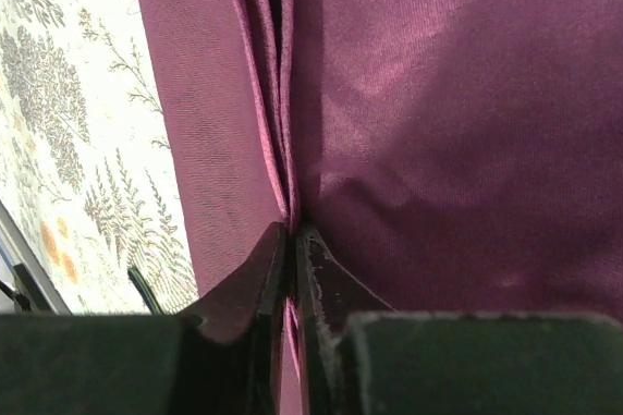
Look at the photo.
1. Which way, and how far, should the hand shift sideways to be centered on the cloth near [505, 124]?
0.044 metres right.
